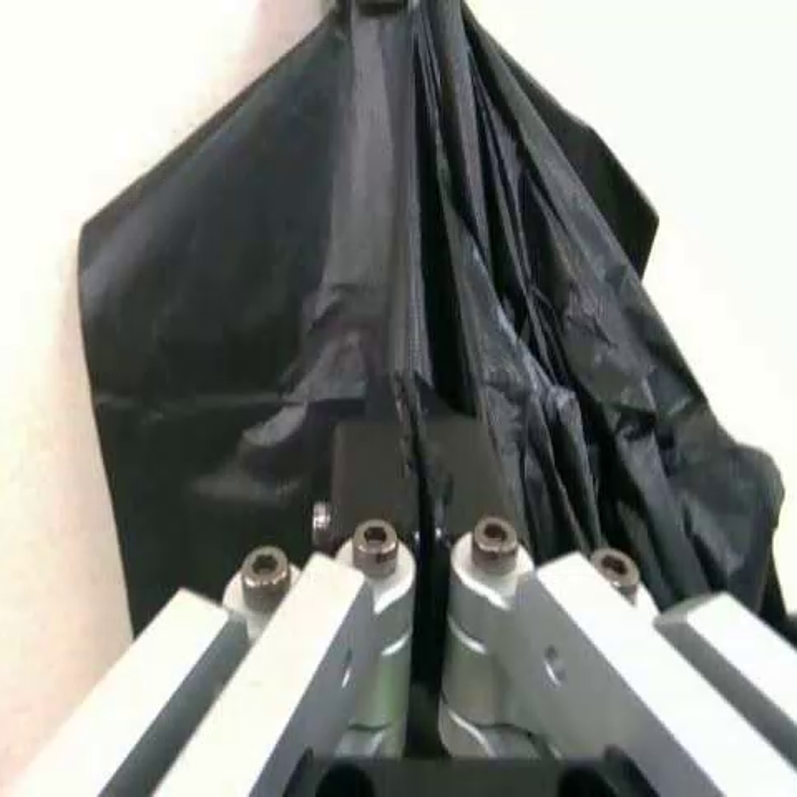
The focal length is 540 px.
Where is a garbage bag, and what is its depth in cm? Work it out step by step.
Pixel: (394, 211)
Edges: (83, 320), (651, 303)
Size in pixels = √((651 − 83)² + (320 − 303)²) = 568 px
Physical size ≈ 21.0 cm
Distance = focal length × physical size / size in pixels = 540 × 21.0 / 568 = 20.0 cm
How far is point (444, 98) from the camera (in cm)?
18.2
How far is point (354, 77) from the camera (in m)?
0.193
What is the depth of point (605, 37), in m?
0.274
